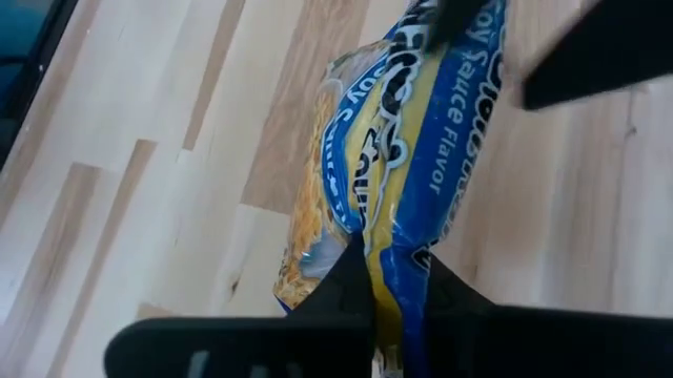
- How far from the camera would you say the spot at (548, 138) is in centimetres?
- Approximately 19.5 centimetres.
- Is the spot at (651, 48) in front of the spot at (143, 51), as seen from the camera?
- Yes.
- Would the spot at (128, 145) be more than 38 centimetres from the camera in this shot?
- No.
